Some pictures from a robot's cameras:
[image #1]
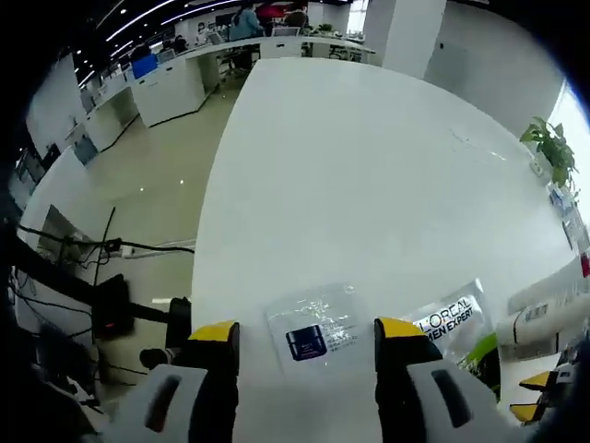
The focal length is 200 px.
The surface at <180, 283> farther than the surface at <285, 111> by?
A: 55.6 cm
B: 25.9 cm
A: 55.6 cm
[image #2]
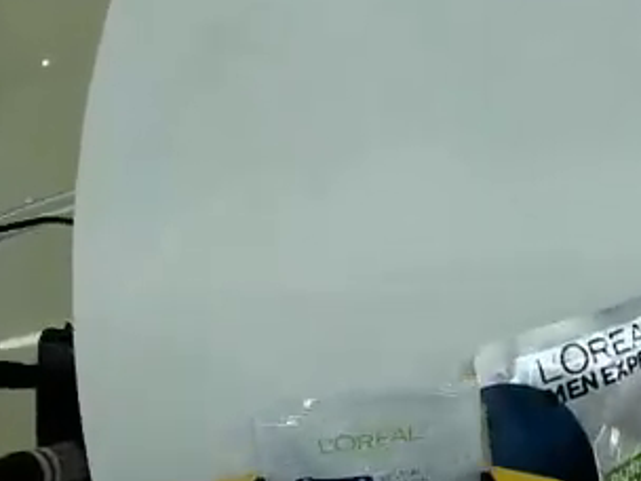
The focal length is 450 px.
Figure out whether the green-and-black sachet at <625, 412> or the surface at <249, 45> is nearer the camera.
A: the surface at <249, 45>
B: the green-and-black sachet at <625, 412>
B: the green-and-black sachet at <625, 412>
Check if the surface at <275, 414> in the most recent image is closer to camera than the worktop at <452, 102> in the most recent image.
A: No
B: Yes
B: Yes
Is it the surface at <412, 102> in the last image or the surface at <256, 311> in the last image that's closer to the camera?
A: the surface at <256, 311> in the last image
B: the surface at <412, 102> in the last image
A: the surface at <256, 311> in the last image
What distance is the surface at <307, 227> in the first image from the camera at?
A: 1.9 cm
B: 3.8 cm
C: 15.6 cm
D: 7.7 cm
C: 15.6 cm
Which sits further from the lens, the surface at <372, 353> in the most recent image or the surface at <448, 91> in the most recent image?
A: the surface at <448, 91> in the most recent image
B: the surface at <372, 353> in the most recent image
A: the surface at <448, 91> in the most recent image
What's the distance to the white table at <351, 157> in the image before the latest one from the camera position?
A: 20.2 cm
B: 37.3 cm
A: 20.2 cm
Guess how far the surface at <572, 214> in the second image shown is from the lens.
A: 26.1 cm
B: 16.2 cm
B: 16.2 cm
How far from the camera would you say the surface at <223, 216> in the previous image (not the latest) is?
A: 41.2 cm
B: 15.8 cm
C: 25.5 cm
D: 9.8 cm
B: 15.8 cm
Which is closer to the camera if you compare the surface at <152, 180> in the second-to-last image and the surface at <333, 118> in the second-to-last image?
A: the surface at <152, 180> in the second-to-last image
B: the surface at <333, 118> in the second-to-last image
B: the surface at <333, 118> in the second-to-last image
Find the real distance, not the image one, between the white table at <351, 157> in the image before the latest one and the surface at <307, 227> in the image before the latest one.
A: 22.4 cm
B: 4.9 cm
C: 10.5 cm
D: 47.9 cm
C: 10.5 cm
